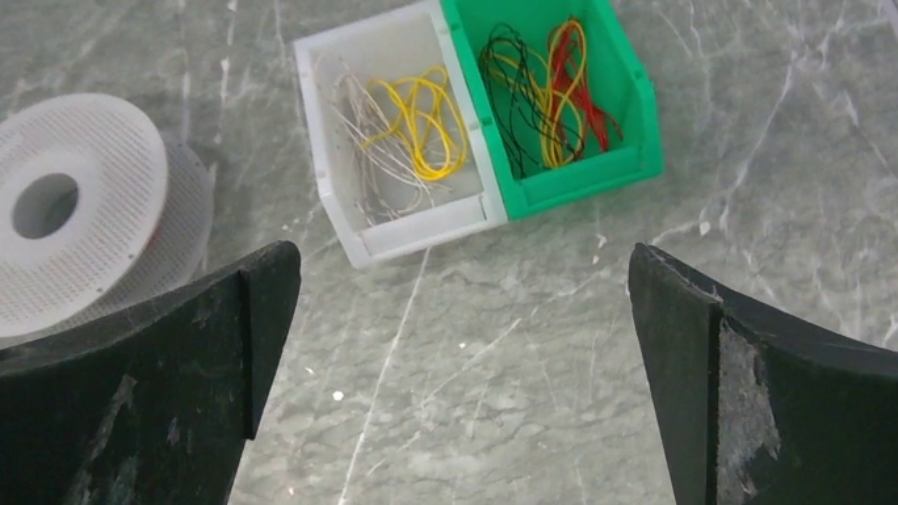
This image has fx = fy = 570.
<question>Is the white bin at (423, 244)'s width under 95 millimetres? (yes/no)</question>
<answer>no</answer>
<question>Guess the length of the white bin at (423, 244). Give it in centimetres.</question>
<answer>18.5 centimetres</answer>
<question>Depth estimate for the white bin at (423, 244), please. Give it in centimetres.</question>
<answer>42.1 centimetres</answer>
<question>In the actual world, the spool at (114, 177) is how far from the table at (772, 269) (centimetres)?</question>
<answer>49.9 centimetres</answer>
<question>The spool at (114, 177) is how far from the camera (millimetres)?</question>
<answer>433 millimetres</answer>
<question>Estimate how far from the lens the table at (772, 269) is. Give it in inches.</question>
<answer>16.3 inches</answer>
